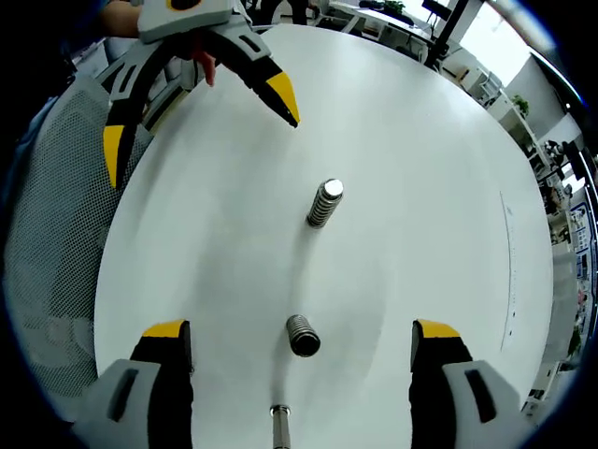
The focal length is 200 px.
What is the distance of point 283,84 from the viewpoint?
0.413 feet

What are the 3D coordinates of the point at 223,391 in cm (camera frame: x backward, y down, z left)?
(-11.5, 13.4, 6.6)

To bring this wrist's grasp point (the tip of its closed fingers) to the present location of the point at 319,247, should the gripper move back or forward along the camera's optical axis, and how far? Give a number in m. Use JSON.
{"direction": "forward", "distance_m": 0.035}

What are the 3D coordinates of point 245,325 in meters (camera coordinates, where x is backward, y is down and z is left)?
(-0.136, 0.073, 0.044)

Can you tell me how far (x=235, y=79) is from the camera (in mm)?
213

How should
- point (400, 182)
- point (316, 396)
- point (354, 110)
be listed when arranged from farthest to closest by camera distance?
point (354, 110) > point (400, 182) > point (316, 396)

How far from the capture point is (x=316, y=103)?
0.689 feet

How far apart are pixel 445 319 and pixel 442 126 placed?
306mm

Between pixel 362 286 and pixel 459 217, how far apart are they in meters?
0.166

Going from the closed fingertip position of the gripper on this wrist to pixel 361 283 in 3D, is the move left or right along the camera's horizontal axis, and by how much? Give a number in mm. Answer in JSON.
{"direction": "right", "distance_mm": 45}

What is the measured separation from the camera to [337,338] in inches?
5.56

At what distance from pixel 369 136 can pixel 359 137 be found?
0.016 metres

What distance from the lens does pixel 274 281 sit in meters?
0.149

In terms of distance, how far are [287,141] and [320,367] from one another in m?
0.211

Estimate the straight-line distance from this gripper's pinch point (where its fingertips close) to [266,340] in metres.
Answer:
0.040

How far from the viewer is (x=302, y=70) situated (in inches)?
9.19

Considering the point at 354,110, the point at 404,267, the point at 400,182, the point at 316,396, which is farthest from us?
the point at 354,110

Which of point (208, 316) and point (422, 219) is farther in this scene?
point (422, 219)

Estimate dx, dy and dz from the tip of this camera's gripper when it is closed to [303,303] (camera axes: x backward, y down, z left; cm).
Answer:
(-2.1, -0.6, 0.3)

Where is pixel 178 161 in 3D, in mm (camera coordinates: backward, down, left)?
(-167, -73, 128)

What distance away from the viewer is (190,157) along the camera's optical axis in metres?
0.169

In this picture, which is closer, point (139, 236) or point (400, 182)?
point (139, 236)

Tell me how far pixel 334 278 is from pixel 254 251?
67mm

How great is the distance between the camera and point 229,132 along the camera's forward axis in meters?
0.183

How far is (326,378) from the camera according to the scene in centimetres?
13.0

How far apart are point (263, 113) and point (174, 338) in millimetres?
225

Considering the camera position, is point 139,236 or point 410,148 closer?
point 139,236
